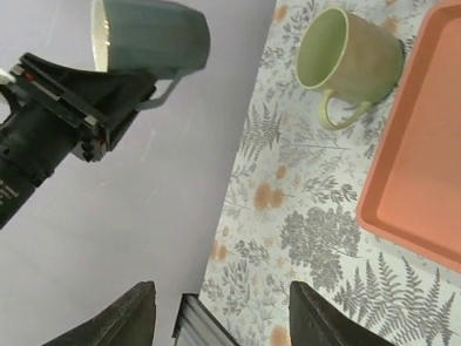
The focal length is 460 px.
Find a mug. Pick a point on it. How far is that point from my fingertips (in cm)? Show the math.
Where the fingertips would meet: pixel (221, 289), depth ≈ 14.9 cm
Mug: pixel (348, 60), depth ≈ 46.2 cm
Forward = object depth − fingertip depth = 46.2 − 14.9 = 31.3 cm
Right of the fingertips ≈ 12.6 cm
Down from the fingertips ≈ -19.0 cm
Distance = √(forward² + right² + down²) = √(31.3² + 12.6² + (-19.0)²) = 38.7 cm
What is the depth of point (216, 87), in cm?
81.0
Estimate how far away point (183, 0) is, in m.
0.746
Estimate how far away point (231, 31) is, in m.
0.793
